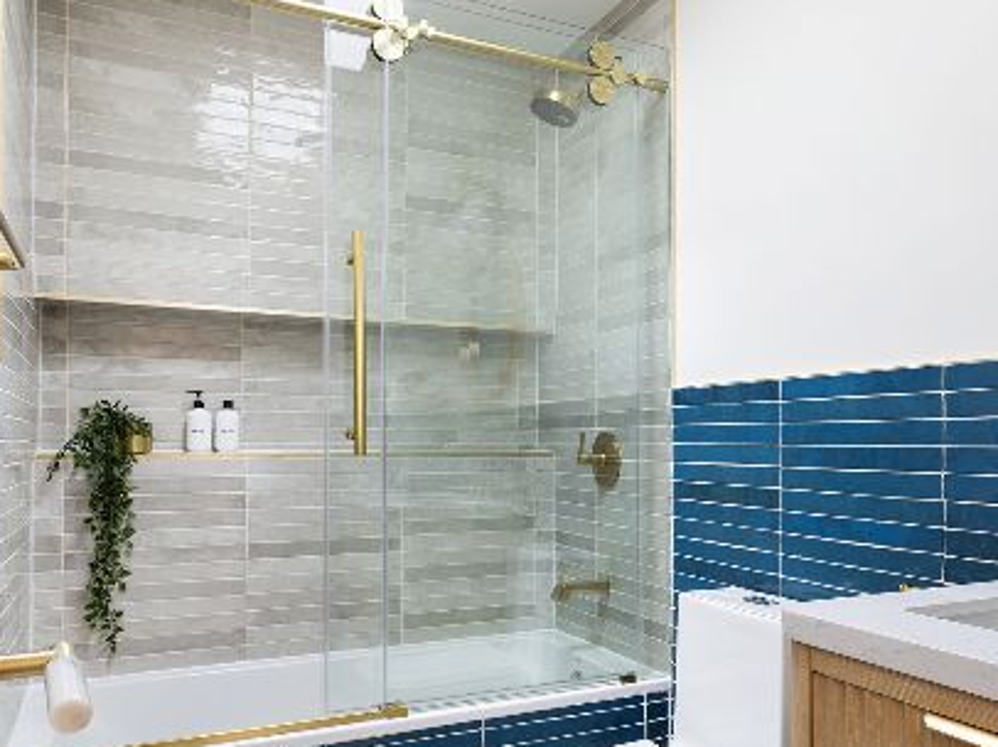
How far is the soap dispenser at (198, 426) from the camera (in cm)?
287.3
